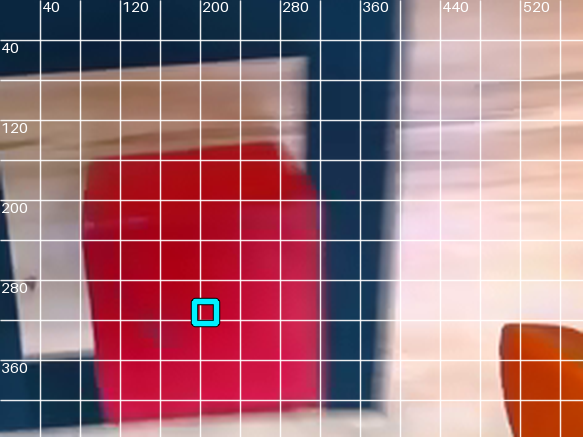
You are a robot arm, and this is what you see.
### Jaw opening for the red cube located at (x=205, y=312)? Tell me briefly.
The red cube located at (x=205, y=312): about 1.5 inches.

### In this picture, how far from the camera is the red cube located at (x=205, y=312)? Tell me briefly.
Looks like 6.7 inches.

